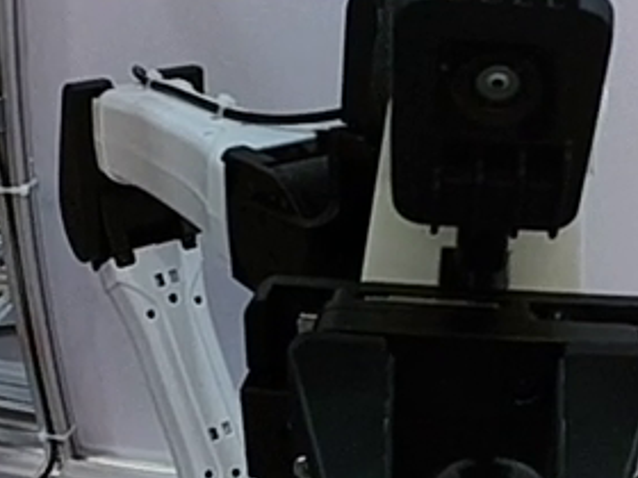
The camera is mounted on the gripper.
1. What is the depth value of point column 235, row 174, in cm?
roughly 31.1 cm
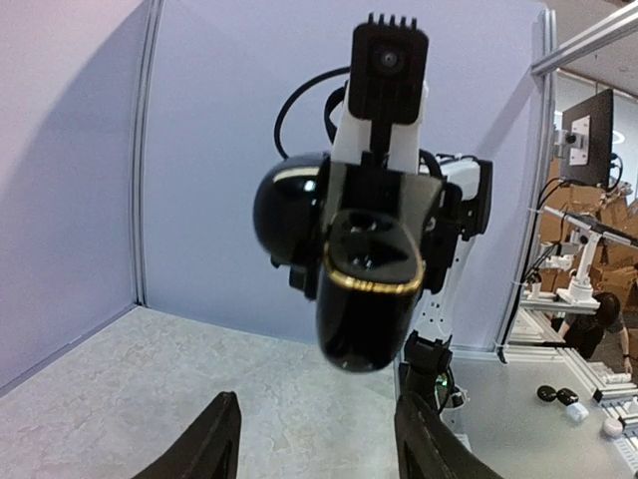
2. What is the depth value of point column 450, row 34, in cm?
roughly 65.7 cm
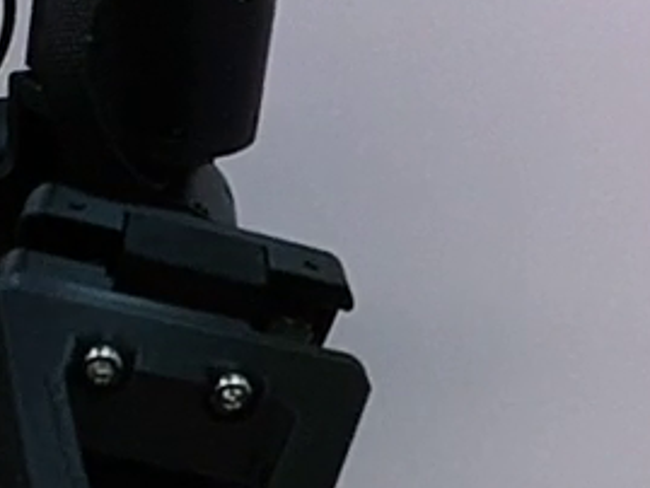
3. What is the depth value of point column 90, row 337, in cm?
roughly 12.1 cm
